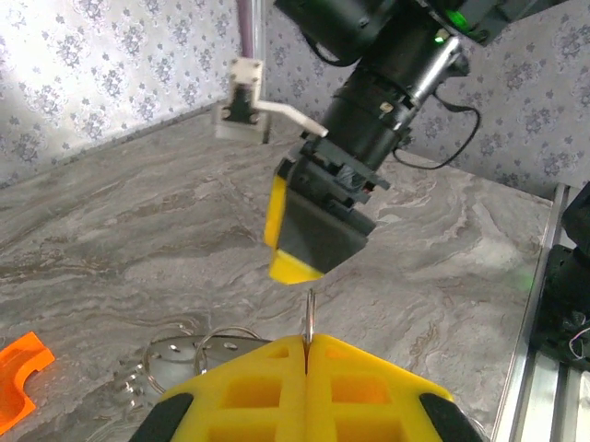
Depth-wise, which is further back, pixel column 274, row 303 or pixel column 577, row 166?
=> pixel column 577, row 166
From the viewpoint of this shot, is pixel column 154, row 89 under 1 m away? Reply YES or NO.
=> YES
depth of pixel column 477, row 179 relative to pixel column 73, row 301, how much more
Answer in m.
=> 0.260 m
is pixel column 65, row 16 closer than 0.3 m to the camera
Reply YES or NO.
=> NO
